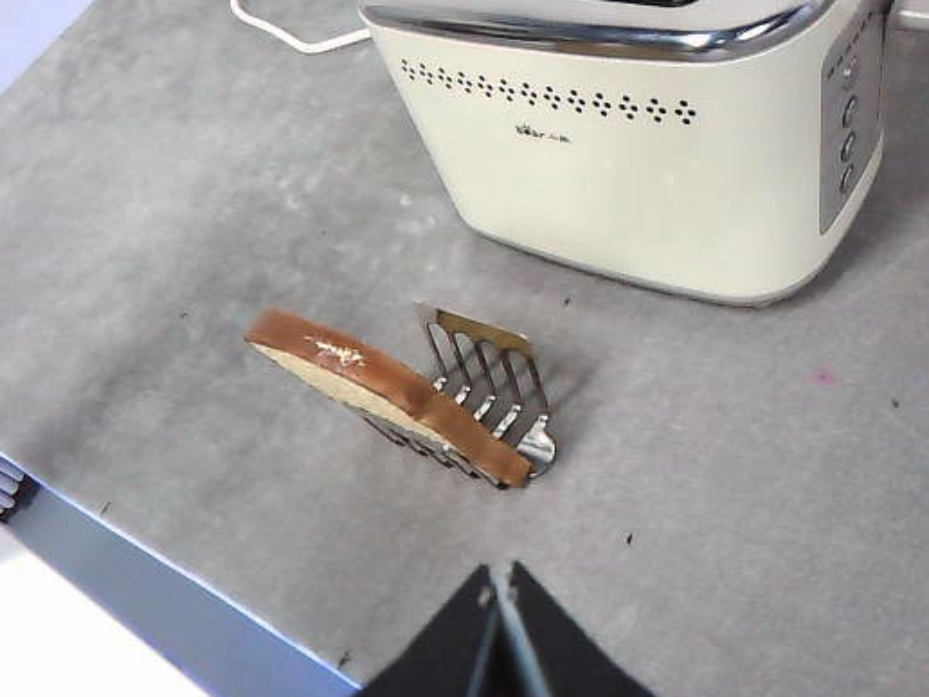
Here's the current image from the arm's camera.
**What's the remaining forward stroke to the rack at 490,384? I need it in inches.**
14.0

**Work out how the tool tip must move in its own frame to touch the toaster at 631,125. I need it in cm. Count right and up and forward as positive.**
5.8, 6.7, 28.7

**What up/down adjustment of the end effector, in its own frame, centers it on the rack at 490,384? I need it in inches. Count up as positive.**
-3.1

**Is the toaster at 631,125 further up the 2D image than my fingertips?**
Yep

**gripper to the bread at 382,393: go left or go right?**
left

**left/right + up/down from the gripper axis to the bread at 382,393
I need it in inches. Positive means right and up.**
-1.9, -1.4

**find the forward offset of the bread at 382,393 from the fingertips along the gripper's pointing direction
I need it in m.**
0.209

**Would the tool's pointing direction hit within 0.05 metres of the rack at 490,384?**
Nope

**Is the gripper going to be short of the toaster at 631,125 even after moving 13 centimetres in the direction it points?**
Yep

